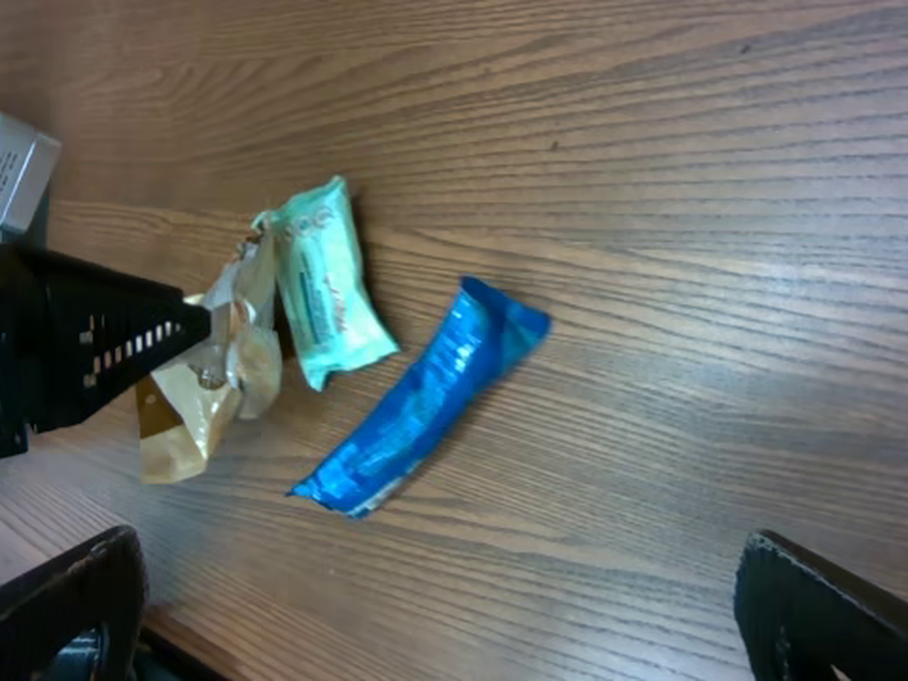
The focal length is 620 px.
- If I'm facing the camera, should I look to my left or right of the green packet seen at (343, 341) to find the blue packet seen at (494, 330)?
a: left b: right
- a
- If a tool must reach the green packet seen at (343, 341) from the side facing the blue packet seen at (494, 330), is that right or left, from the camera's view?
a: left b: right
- b
